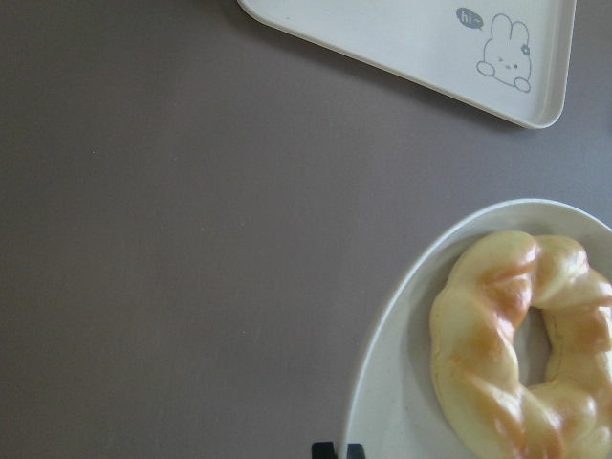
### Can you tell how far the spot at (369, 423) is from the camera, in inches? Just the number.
7.0

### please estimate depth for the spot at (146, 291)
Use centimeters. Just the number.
27.6

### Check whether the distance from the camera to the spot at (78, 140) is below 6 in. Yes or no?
No

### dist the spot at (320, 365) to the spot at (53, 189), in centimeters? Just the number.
20.5

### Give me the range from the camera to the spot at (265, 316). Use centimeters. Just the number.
30.1

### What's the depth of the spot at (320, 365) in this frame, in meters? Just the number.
0.313

